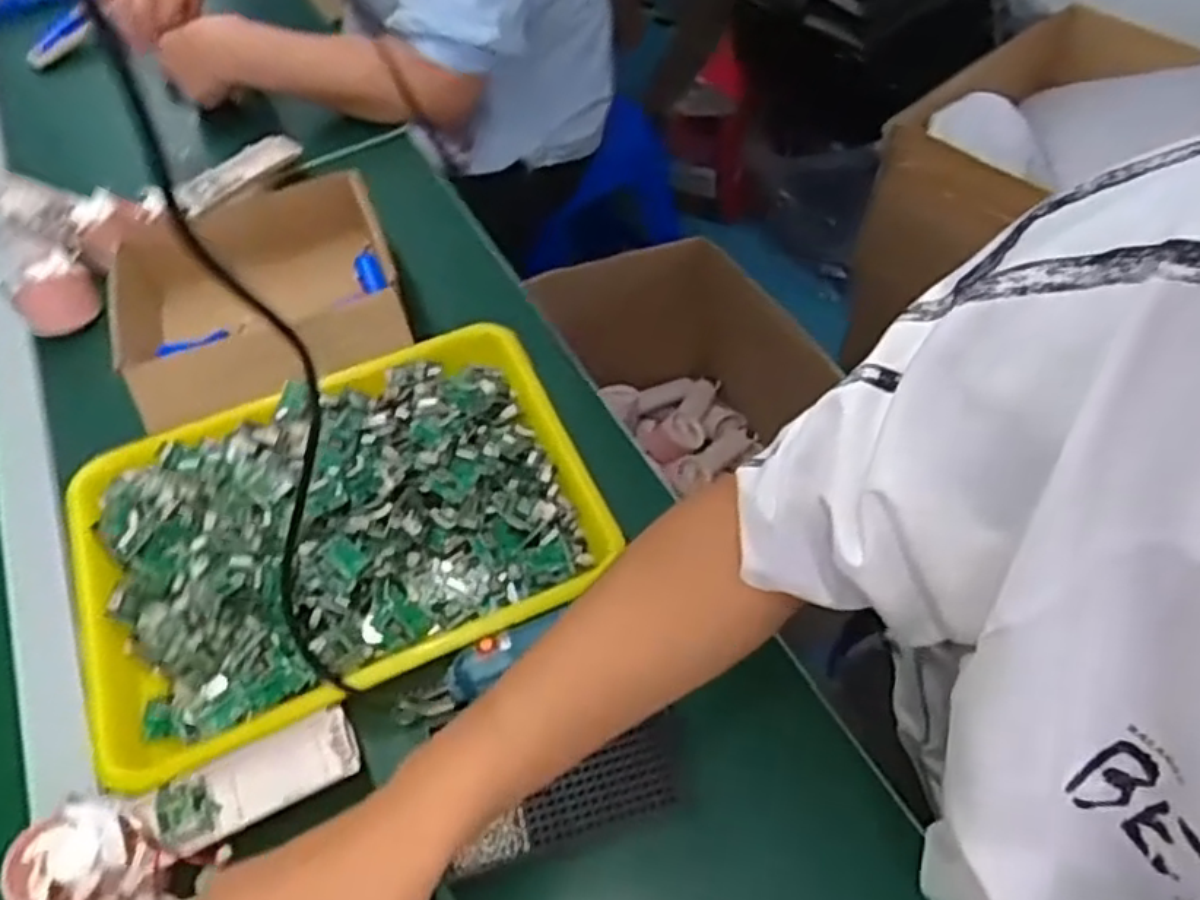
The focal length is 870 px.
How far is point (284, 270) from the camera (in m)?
0.688
